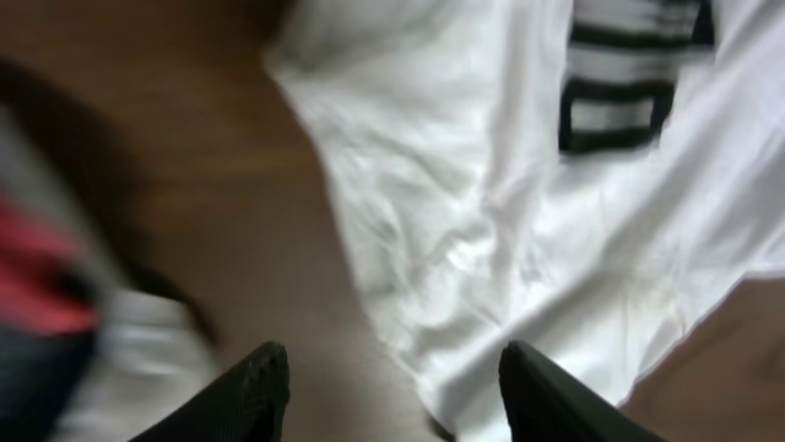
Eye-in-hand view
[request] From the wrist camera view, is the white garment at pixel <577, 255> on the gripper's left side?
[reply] No
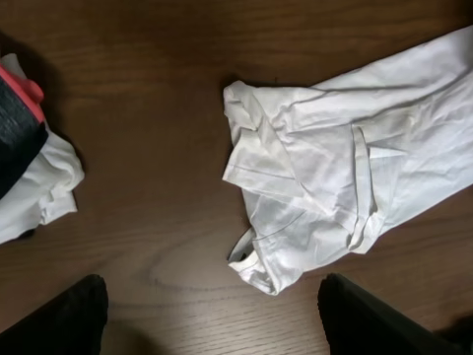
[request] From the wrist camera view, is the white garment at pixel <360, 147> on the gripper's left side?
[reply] No
